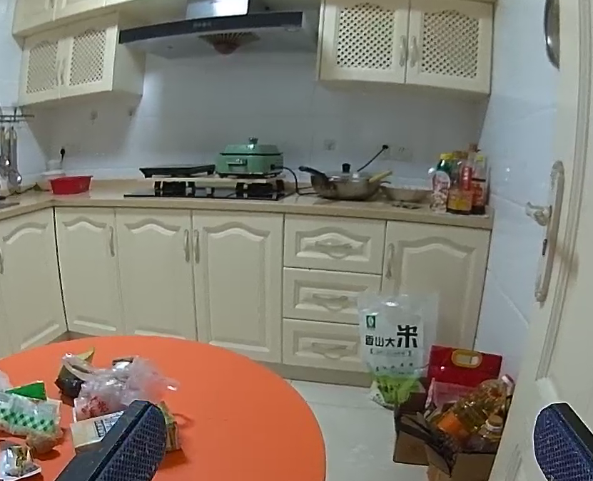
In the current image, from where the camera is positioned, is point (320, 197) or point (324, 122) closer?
point (320, 197)

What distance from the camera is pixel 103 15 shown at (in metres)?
1.992

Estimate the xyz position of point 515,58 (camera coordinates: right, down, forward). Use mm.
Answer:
(740, -661, 1314)

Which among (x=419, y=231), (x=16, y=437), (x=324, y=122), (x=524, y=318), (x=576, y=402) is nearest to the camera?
(x=16, y=437)

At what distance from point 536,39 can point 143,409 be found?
1.378 meters

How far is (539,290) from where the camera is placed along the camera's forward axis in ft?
2.175

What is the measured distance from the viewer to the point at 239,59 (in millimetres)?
2211

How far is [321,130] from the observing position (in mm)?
2194

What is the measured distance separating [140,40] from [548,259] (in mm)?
1913

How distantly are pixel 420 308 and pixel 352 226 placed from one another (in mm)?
415

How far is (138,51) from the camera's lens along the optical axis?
2.238 meters

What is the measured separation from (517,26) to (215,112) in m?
1.565

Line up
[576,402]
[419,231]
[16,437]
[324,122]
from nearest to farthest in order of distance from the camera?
[16,437] < [576,402] < [419,231] < [324,122]

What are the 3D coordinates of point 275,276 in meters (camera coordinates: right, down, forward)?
(-0.088, 0.148, 1.807)

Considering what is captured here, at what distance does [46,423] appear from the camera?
1.376 ft

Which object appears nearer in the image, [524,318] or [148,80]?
[524,318]

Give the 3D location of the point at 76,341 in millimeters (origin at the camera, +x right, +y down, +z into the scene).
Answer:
(-394, 168, 699)

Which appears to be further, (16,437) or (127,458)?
(16,437)

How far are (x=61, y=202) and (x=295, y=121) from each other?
4.086ft

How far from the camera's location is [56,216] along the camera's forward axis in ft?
6.522

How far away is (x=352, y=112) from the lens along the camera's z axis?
214.0 centimetres

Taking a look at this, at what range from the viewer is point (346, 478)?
1288 mm

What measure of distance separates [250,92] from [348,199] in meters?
0.843
